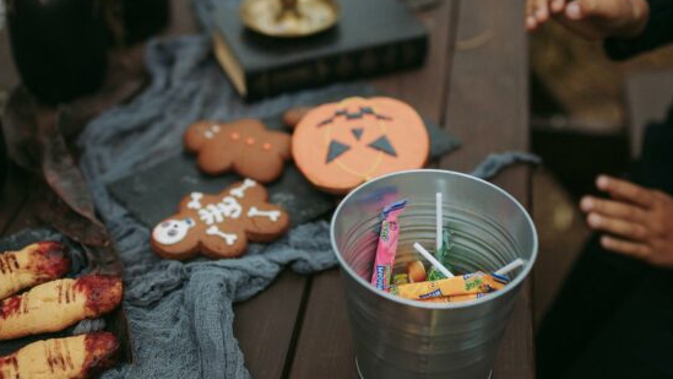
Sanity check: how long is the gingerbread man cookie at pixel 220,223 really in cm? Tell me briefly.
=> Roughly 10.3 cm.
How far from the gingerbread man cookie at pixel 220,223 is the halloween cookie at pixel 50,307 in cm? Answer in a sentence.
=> I'd say 14.0 cm.
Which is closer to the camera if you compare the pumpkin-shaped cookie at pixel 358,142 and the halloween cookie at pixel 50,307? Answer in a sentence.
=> The halloween cookie sits closer.
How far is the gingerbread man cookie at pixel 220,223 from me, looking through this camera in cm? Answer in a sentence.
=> It's roughly 74.4 cm from the lens.
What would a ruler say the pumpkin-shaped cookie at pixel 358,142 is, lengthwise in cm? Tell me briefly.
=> Approximately 10.8 cm.
